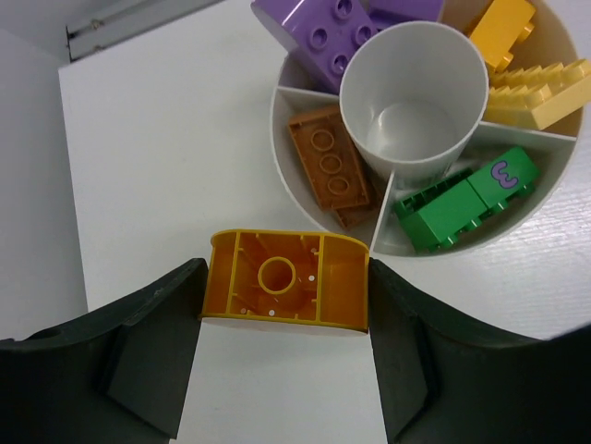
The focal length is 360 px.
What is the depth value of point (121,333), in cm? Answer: 8.0 cm
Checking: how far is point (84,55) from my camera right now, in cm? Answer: 38.5 cm
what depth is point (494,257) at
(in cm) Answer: 24.2 cm
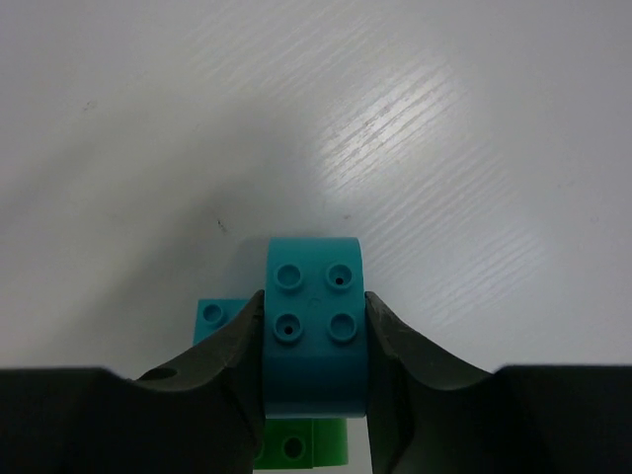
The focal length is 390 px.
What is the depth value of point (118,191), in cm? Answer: 18.2 cm
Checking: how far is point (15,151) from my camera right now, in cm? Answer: 17.6 cm
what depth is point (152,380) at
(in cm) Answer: 7.0 cm
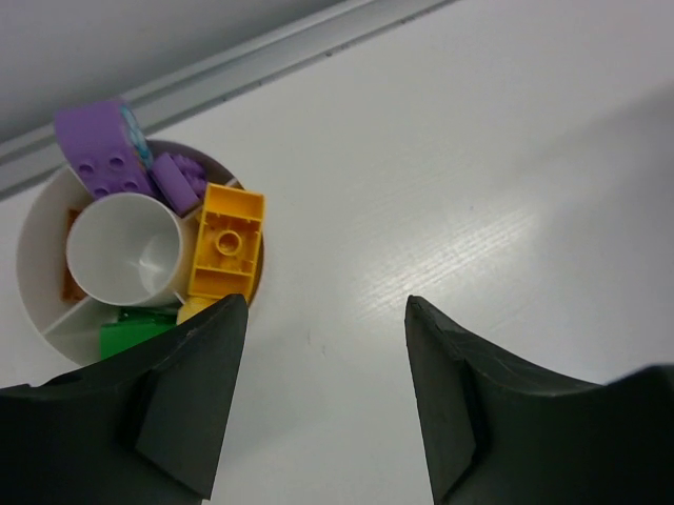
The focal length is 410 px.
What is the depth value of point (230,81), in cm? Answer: 38.3 cm
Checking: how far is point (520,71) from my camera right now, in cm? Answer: 38.7 cm
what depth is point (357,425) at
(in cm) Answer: 32.3 cm
